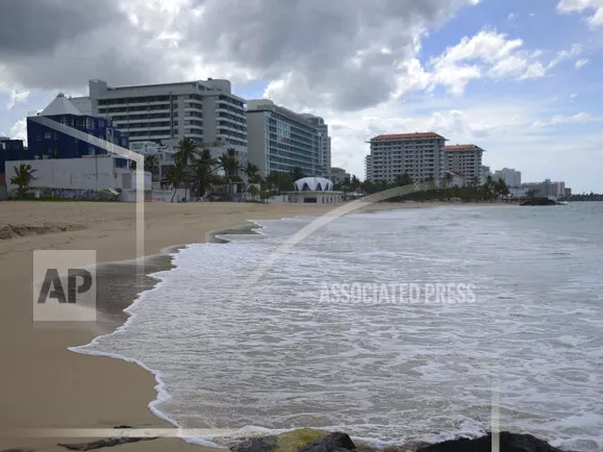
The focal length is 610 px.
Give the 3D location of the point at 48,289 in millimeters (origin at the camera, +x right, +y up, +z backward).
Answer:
(-5027, -1247, -11783)

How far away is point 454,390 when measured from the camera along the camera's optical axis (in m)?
6.29

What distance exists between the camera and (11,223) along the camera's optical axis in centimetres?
2581

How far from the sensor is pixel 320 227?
44.4 meters

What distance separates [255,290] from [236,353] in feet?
17.6

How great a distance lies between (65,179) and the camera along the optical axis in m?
76.3

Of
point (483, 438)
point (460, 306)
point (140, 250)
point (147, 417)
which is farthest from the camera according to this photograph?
point (140, 250)

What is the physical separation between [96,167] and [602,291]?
229 feet

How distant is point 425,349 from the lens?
802cm

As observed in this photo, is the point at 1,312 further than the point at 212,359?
Yes

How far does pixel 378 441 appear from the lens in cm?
485

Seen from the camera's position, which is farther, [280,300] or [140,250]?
[140,250]

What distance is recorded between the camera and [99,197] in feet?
229

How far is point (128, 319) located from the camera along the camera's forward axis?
9.47 m

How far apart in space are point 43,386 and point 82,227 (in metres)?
25.0

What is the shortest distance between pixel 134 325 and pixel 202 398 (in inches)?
141

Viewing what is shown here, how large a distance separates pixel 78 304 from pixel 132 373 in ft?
14.7

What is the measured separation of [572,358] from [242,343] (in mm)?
4125

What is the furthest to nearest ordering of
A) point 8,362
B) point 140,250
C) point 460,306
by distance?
point 140,250 → point 460,306 → point 8,362

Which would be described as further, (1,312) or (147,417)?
(1,312)

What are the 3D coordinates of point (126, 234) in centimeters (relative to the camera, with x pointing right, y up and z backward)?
(-783, -40, -2692)

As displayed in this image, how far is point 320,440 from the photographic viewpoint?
4134 mm

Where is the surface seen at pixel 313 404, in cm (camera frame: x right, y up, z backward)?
(11, -171, -577)
